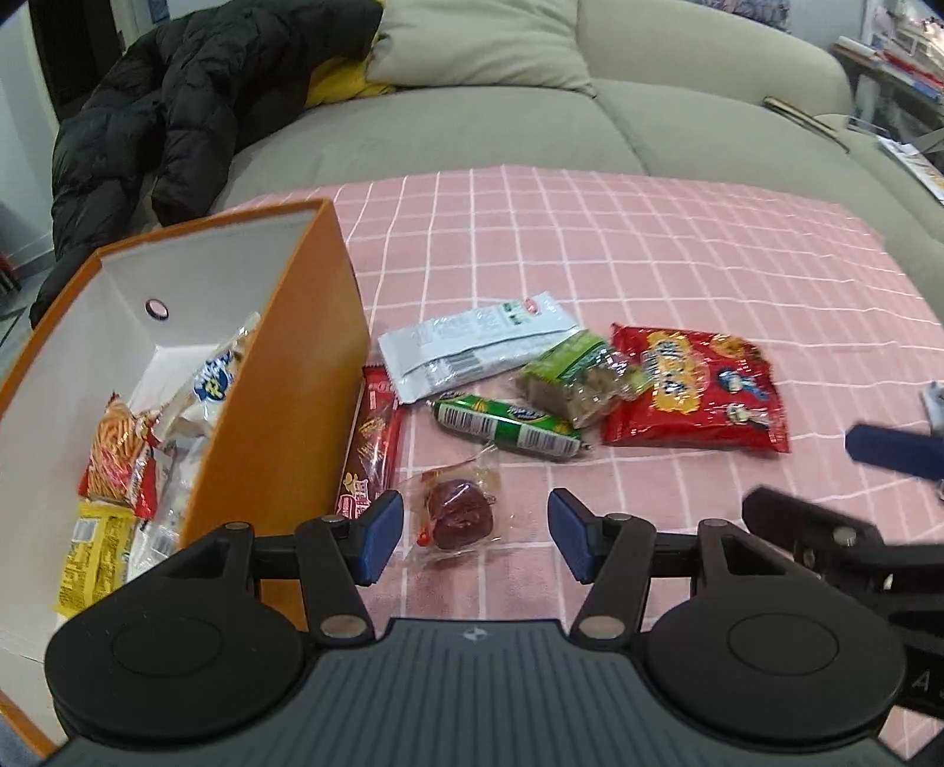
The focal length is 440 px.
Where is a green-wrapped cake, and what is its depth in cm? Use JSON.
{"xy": [576, 375], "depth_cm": 23.0}
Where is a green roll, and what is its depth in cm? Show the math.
Location: (508, 422)
Opposite edges: (429, 403), (582, 448)
Span in the image = √((582 − 429)² + (448 − 403)²) = 159 px
Actual span ≈ 8.8 cm
Depth = focal length × actual span / span in the image = 440 × 8.8 / 159 = 24.4 cm
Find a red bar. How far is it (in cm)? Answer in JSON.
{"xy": [375, 437], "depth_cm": 24.1}
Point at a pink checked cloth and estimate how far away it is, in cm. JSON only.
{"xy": [649, 266], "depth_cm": 34.7}
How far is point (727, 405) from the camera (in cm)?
23.2
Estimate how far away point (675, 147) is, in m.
0.547
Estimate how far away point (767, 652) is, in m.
0.044
